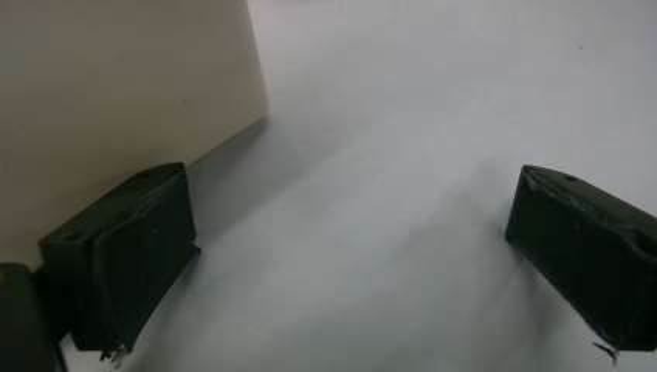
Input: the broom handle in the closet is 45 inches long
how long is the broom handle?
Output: 45 inches
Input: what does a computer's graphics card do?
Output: it handles the work of drawing images and video for the screen.
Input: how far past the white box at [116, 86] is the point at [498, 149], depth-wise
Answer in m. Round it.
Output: ~0.04 meters
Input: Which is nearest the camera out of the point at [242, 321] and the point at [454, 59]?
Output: the point at [242, 321]
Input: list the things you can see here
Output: two dark gripper fingers, a beige-white boxy object and a pale grey surface.
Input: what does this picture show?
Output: it's a close-up of a plain, pale surface with a beige-white boxy object at the upper left and dark gripper fingers at the sides.
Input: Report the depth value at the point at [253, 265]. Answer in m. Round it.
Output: ~0.09 meters
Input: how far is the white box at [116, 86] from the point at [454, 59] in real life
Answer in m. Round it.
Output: ~0.11 meters
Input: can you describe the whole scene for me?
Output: two dark gripper fingers reach in from the left and right, with a gap between them. a smooth off-white object with a corner fills the upper left, behind the left finger. the rest is a mostly bare, pale grey surface with soft shadows and a few tiny specks.
